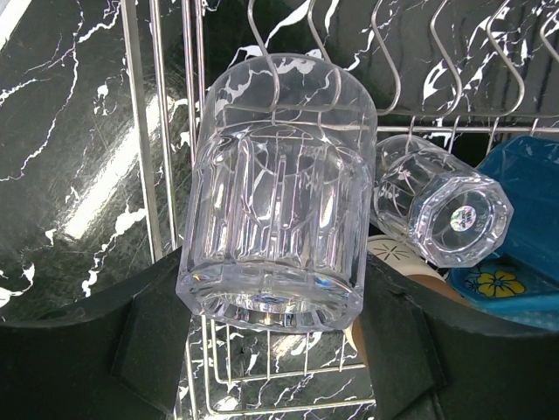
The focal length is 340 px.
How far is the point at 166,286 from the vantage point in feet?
0.322

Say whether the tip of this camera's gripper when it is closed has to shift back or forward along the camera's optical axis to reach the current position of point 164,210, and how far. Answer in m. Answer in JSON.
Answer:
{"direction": "forward", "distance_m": 0.088}

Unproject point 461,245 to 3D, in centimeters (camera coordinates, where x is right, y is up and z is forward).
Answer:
(8.9, -1.6, 16.6)

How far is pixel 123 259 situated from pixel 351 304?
0.188 m

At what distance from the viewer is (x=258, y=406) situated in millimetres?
309

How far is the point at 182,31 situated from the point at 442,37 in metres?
0.171

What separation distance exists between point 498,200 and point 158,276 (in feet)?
0.503

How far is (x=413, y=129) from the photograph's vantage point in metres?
0.243

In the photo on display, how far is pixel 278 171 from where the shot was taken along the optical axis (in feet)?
0.379

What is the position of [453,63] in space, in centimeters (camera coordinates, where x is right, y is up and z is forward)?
(12.1, 10.5, 23.6)

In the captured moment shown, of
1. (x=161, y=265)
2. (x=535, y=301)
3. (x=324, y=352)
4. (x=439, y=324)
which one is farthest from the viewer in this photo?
(x=324, y=352)

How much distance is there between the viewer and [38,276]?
0.239m

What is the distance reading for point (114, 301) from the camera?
0.083 m

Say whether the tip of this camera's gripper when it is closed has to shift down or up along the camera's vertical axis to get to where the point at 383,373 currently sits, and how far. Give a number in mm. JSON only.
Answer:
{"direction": "down", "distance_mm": 29}

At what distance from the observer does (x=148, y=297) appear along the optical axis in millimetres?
88

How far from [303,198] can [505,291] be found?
0.177 m

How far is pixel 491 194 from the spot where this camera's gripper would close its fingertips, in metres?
0.105

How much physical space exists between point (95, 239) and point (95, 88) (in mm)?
100

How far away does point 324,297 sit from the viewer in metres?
0.114

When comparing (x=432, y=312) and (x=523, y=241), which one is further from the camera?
(x=523, y=241)

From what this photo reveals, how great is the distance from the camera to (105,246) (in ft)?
0.785

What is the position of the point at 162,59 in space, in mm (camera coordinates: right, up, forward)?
(-72, 94, 206)

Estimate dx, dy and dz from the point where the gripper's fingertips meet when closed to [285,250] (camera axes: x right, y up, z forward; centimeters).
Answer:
(0.3, 0.7, -4.1)

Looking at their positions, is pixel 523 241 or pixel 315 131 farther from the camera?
pixel 523 241

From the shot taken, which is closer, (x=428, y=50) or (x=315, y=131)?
(x=315, y=131)

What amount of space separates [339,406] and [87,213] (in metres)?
0.277

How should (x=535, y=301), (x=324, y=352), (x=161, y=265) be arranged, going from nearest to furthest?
(x=161, y=265)
(x=535, y=301)
(x=324, y=352)
